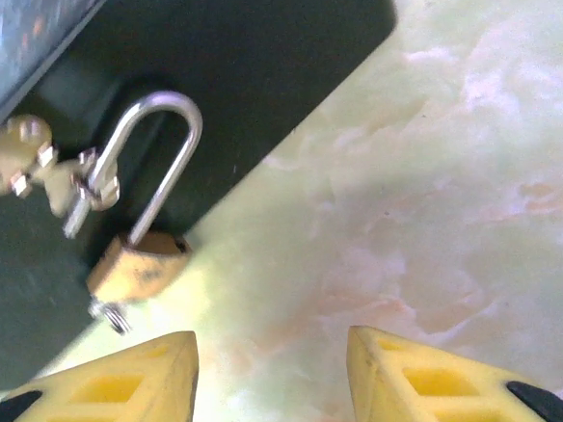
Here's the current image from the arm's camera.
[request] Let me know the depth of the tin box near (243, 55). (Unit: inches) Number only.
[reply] 4.5
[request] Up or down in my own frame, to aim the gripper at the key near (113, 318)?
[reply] down
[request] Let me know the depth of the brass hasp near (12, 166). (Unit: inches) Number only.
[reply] 3.6
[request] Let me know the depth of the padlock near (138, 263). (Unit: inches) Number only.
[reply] 5.2
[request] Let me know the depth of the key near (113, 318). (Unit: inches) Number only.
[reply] 6.0
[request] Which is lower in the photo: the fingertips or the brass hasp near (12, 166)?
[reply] the fingertips
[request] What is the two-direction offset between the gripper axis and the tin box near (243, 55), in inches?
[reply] left: 0.3, up: 2.5
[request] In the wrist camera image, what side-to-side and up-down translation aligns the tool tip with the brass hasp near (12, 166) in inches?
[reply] left: 2.5, up: 1.6
